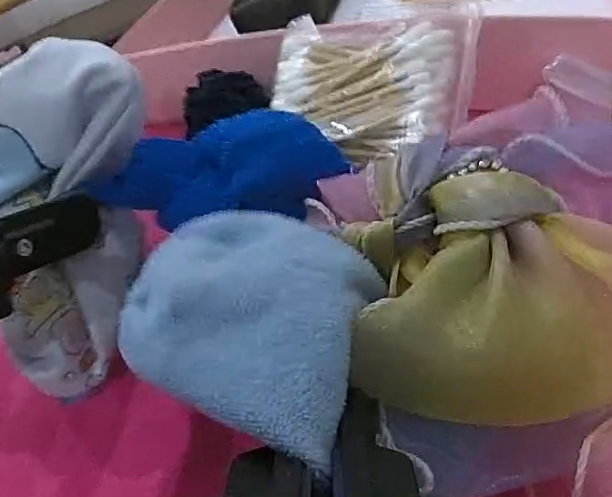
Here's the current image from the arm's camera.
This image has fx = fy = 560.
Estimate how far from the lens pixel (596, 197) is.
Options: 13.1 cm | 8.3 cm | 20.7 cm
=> 13.1 cm
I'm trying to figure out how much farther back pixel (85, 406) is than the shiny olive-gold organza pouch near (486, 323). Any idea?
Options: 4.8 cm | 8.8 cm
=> 8.8 cm
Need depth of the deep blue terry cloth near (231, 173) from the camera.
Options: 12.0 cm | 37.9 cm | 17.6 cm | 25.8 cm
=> 17.6 cm
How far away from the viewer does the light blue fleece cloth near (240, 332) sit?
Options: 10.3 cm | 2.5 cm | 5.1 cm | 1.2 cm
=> 10.3 cm
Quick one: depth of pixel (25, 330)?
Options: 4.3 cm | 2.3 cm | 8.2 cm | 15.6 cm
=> 15.6 cm
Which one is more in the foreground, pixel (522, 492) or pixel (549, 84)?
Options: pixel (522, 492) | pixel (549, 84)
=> pixel (522, 492)
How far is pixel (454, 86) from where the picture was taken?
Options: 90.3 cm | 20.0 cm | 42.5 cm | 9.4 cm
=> 20.0 cm
